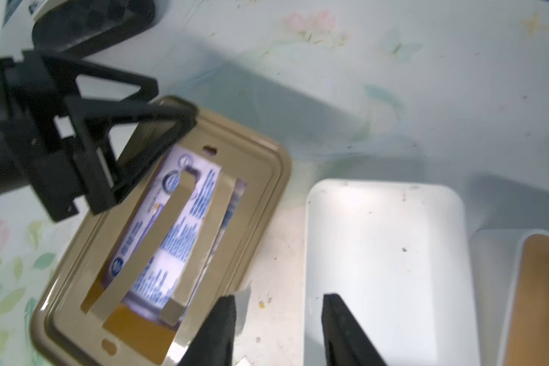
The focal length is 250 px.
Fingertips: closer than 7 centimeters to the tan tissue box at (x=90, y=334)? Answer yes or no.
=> No.
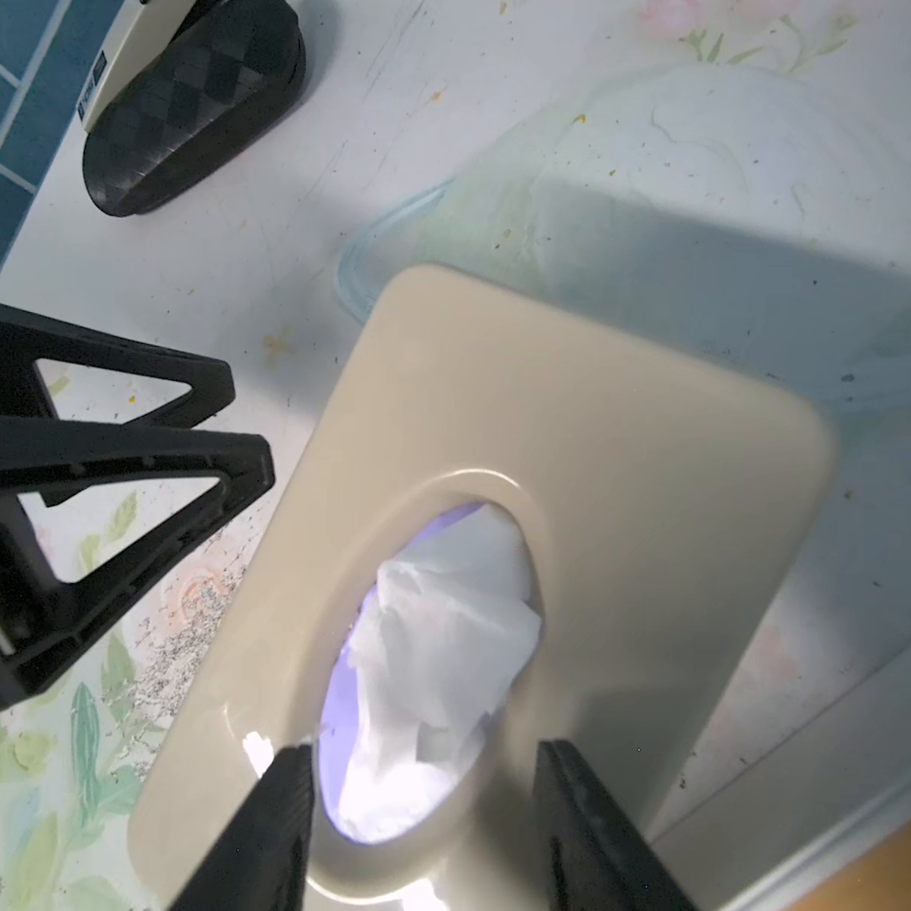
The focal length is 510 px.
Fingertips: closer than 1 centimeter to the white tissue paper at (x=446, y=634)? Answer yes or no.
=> No.
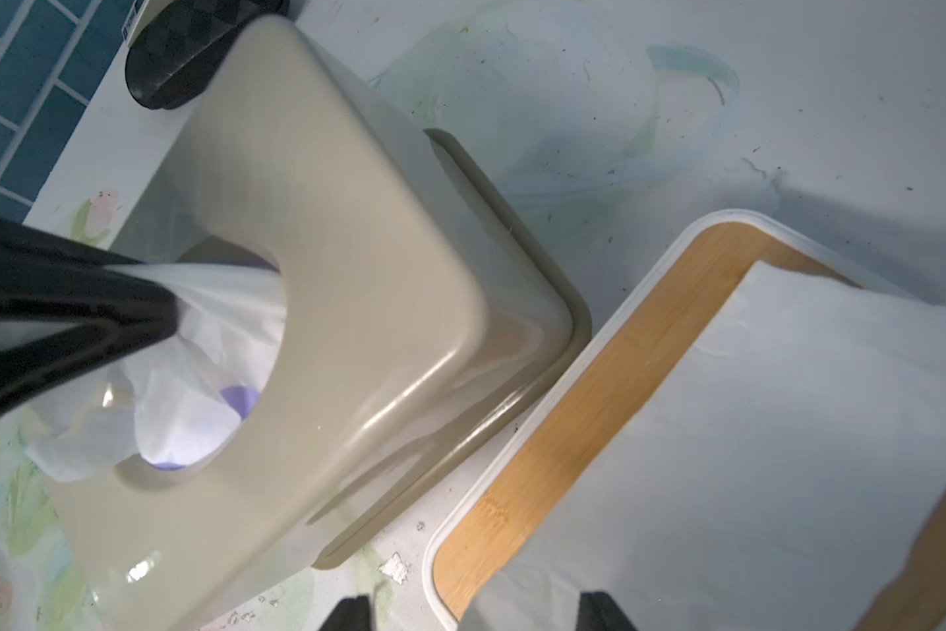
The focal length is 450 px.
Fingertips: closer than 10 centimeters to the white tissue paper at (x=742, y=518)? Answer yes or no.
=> Yes.
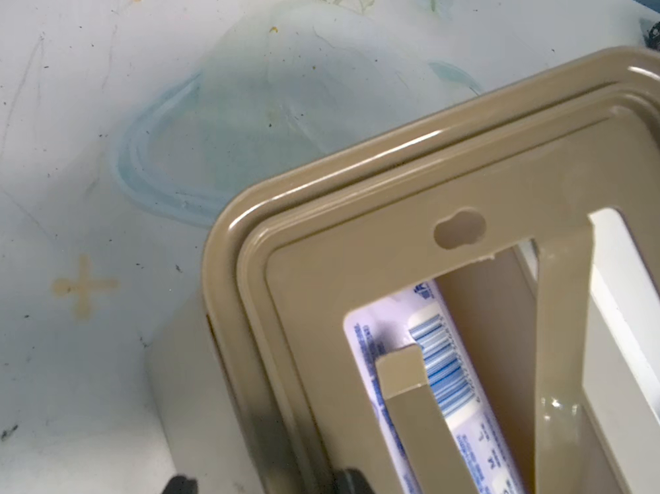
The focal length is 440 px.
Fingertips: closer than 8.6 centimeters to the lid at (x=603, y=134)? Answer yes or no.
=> No.
